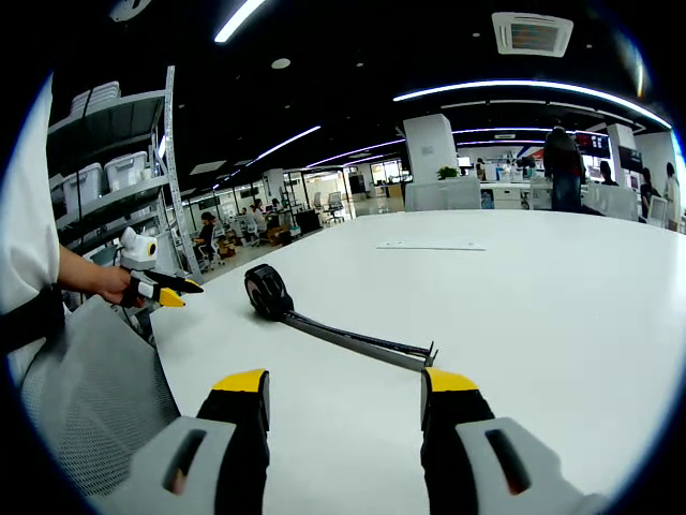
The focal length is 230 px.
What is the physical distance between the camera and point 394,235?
71.9 cm

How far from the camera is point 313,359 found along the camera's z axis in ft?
0.804

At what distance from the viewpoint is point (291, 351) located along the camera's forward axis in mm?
266

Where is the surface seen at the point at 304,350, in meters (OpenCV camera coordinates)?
(-0.053, 0.107, 0.266)

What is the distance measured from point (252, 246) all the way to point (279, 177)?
5.665 feet

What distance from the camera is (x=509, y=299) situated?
260mm

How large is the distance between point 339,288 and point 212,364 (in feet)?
0.853

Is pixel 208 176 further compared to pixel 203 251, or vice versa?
pixel 208 176

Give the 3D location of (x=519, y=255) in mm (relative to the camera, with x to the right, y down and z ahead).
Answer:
(364, -18, 379)

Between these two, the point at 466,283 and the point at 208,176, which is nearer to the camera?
the point at 466,283

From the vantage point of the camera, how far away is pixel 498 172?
3.885m

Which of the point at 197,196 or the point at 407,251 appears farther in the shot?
the point at 197,196

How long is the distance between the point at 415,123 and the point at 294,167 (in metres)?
3.129

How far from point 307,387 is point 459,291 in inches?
10.13

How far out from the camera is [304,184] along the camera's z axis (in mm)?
5017

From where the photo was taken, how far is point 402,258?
50.8cm

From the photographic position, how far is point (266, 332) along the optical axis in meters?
0.319
